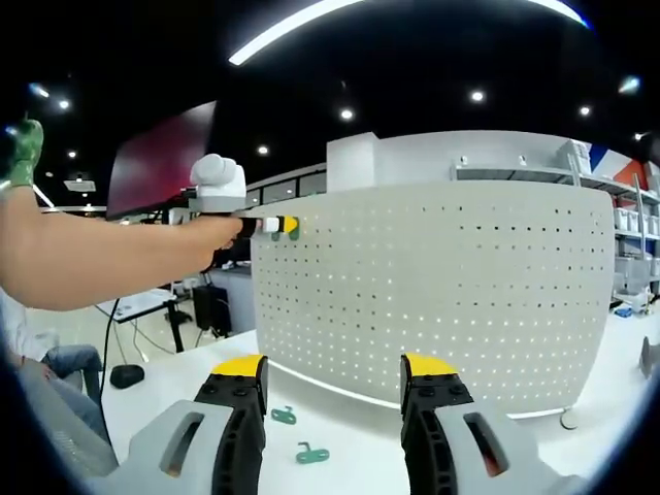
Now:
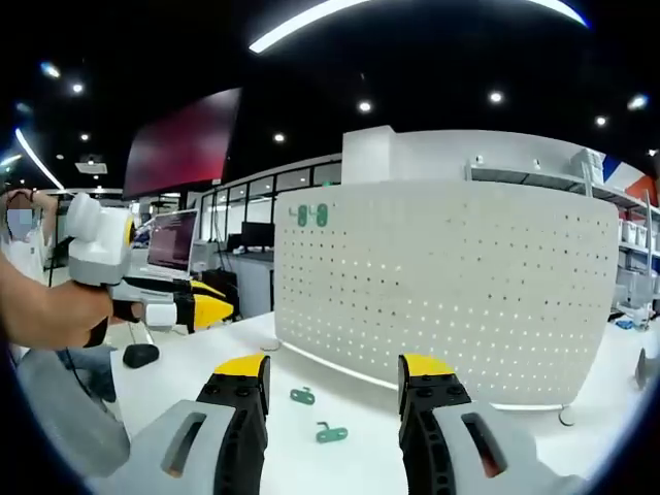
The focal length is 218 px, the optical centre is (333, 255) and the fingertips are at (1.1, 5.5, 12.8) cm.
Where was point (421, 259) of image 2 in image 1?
[408, 267]
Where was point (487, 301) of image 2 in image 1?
[479, 308]
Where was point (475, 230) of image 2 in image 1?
[464, 232]
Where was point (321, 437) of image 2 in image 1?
[301, 458]
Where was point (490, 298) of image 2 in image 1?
[483, 305]
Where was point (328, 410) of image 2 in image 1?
[309, 431]
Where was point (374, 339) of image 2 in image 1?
[357, 355]
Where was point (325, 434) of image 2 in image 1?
[305, 455]
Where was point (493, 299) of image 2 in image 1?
[486, 306]
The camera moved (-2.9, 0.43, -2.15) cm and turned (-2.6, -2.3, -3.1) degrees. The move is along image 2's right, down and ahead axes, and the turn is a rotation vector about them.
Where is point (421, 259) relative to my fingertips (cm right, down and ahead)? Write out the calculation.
Same point in image 1: (408, 267)
Lens distortion: too large to triangulate
Estimated depth ≈ 31.7 cm
Right of the camera ≈ 13.4 cm
Down from the camera ≈ 0.7 cm
From the fingertips = (right, down, depth) − fingertips = (13.4, 0.7, 31.7) − (1.1, 5.5, 12.8) = (12.3, -4.8, 18.9) cm
Between the fingers? no
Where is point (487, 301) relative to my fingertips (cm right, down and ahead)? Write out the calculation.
Same point in image 1: (479, 308)
Lens distortion: too large to triangulate
Estimated depth ≈ 25.8 cm
Right of the camera ≈ 22.6 cm
Down from the camera ≈ 6.9 cm
From the fingertips = (right, down, depth) − fingertips = (22.6, 6.9, 25.8) − (1.1, 5.5, 12.8) = (21.5, 1.4, 13.0) cm
Between the fingers? no
